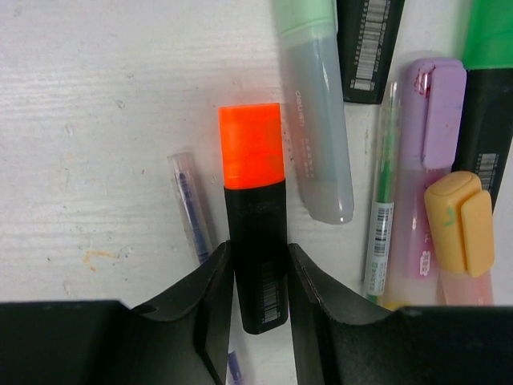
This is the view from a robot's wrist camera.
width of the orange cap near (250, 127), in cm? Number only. 2
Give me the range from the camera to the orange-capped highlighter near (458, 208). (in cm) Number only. 12
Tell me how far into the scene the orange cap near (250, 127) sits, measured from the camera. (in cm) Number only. 12
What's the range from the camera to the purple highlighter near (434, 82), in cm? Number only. 12
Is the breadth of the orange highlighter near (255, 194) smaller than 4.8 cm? yes
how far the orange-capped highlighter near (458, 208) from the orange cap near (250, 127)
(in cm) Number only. 9
